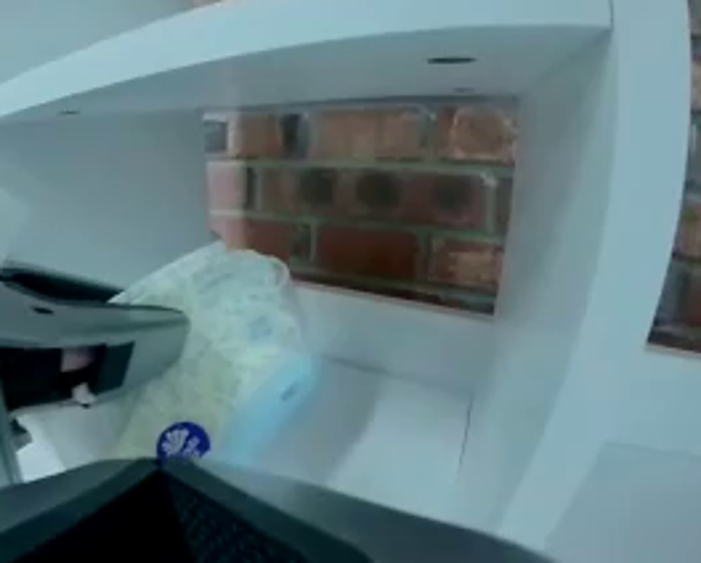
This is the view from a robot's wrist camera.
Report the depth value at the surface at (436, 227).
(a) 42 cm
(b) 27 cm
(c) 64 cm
a
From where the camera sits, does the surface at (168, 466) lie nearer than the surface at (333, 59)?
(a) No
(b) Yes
b
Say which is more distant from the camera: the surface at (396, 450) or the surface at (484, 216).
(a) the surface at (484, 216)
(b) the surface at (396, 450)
a
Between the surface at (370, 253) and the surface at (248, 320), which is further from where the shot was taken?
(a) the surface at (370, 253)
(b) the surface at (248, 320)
a
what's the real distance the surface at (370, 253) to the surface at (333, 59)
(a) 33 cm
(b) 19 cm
a
